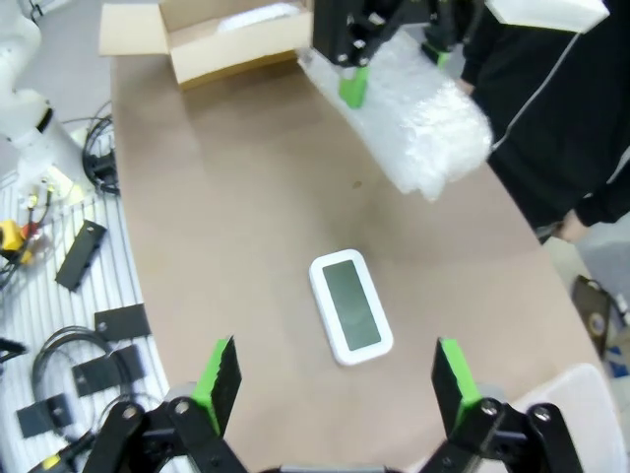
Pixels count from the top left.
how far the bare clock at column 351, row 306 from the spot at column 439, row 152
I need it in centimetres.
Around 24.5 cm, point to point.
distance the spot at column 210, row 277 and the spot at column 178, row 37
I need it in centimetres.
About 60.2 cm.
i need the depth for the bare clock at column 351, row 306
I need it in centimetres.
The depth is 42.0 cm.
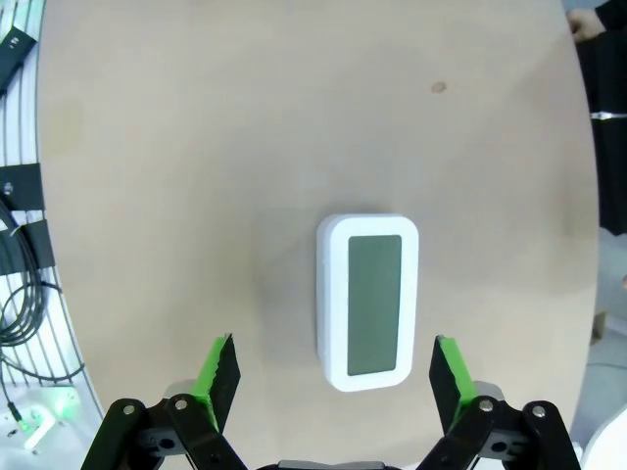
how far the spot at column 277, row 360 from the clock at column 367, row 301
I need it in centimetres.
Around 10.2 cm, point to point.
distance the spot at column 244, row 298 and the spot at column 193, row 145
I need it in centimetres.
About 12.9 cm.
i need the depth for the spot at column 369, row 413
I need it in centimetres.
The depth is 32.3 cm.
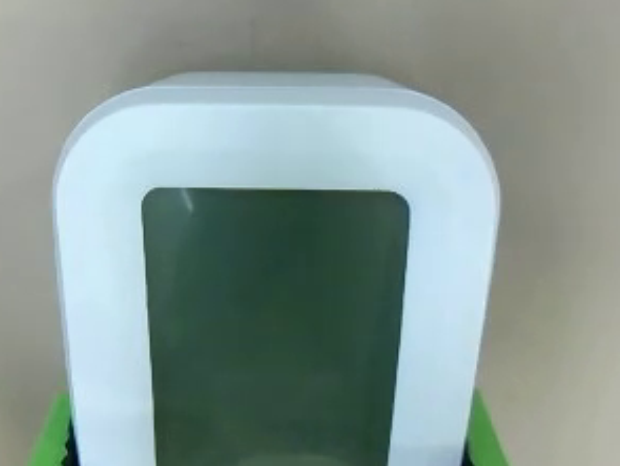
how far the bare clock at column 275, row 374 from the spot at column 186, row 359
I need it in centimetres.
Around 1.3 cm, point to point.
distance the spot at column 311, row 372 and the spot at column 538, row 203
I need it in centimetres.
About 9.1 cm.
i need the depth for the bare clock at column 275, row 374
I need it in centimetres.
The depth is 11.0 cm.
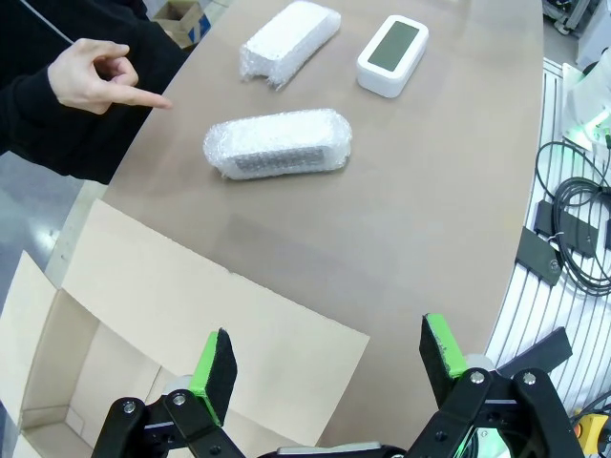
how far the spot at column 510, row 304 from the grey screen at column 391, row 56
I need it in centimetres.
Around 44.5 cm, point to point.
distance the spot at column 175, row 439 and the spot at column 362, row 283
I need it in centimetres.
About 34.2 cm.
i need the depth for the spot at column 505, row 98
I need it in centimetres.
The depth is 45.0 cm.
